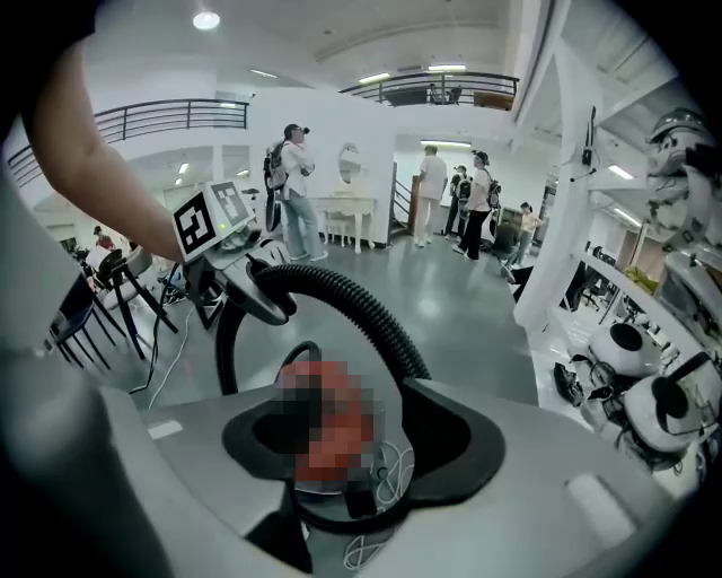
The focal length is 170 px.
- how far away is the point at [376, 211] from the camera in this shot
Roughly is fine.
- In camera coordinates, the point at [376, 211] has a depth of 242cm.
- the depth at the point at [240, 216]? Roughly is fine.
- The point at [240, 216] lies at roughly 17cm from the camera.
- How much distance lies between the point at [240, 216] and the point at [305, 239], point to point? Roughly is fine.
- Between the point at [240, 216] and the point at [305, 239], the distance is 198cm.
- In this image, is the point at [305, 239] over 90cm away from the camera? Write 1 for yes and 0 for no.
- 1
